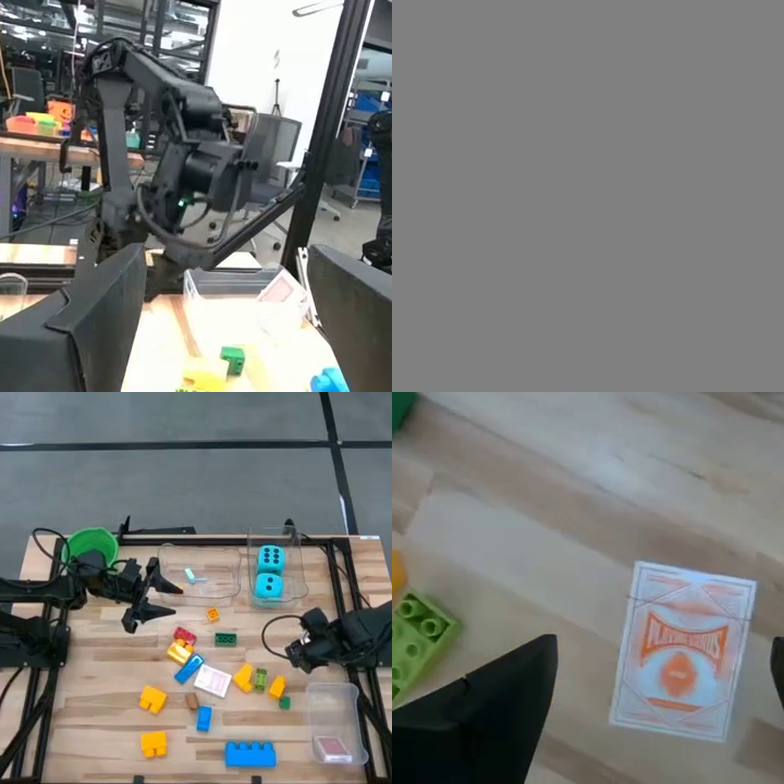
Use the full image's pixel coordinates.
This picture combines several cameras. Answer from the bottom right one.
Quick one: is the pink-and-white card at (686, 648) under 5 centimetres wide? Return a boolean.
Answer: False
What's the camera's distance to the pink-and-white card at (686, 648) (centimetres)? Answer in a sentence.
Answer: Measured from the camera, the pink-and-white card at (686, 648) is 20.7 centimetres away.
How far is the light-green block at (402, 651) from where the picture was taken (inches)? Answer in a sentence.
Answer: From the viewpoint of this photo, the light-green block at (402, 651) is 7.5 inches away.
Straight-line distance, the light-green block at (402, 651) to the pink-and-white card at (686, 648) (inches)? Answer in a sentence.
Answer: The light-green block at (402, 651) and the pink-and-white card at (686, 648) are 6.2 inches apart.
